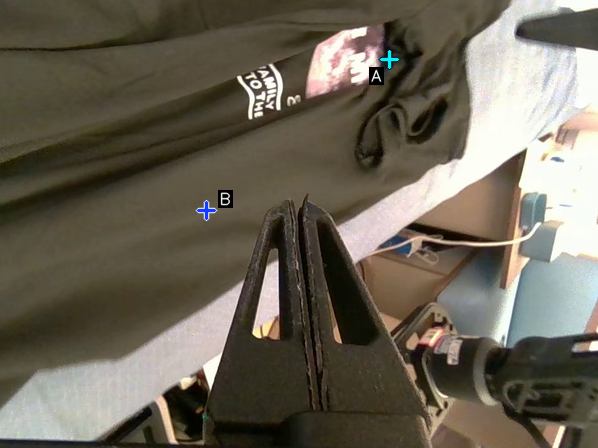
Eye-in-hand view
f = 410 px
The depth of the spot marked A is 350 mm.
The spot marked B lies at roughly 241 mm from the camera.
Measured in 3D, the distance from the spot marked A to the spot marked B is 212 mm.
